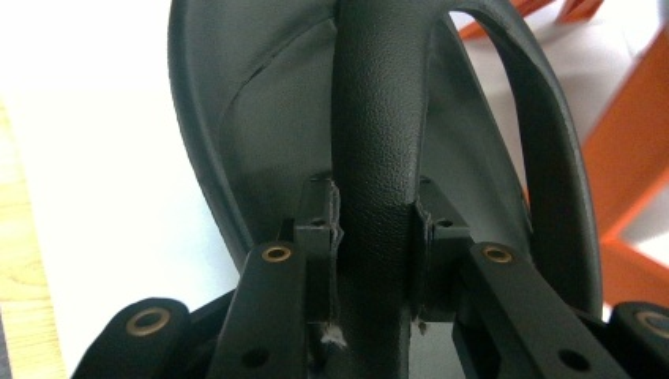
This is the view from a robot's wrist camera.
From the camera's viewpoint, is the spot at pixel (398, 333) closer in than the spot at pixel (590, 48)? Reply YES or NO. YES
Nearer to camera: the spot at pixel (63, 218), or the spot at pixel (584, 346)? the spot at pixel (584, 346)
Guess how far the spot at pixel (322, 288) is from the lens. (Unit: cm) approx. 7.5 centimetres
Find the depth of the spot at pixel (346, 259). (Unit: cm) approx. 8.6 centimetres
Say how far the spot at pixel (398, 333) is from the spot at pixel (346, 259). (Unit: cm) approx. 2.3 centimetres
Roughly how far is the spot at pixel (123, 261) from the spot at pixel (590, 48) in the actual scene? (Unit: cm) approx. 40.1 centimetres
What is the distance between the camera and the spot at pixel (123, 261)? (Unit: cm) approx. 20.5 centimetres
